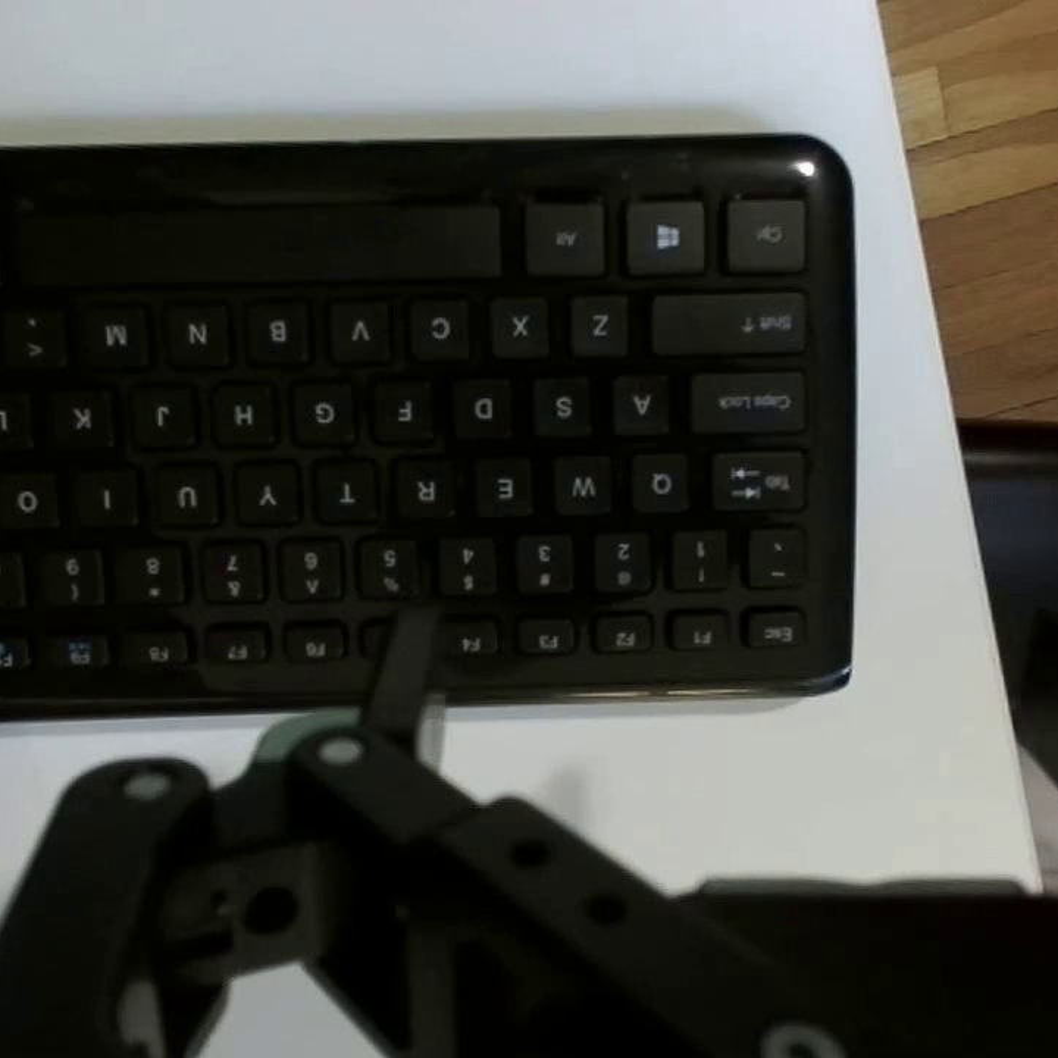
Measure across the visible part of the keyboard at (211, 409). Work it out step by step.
True span ~ 13.6 cm
Edge pixels: (206, 148), (218, 712)
Span in the image = sqrt((218 - 206)**2 + (712 - 148)**2) = 564 px
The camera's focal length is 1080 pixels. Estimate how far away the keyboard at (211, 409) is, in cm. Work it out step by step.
Depth = focal length * true span / span in the image = 1080 * 13.6 / 564 = 26.0 cm
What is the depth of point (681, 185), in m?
0.255
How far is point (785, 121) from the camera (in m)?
0.266
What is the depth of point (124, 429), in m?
0.259
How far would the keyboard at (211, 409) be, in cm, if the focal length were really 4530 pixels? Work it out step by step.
Depth = focal length * true span / span in the image = 4530 * 13.6 / 564 = 109.2 cm
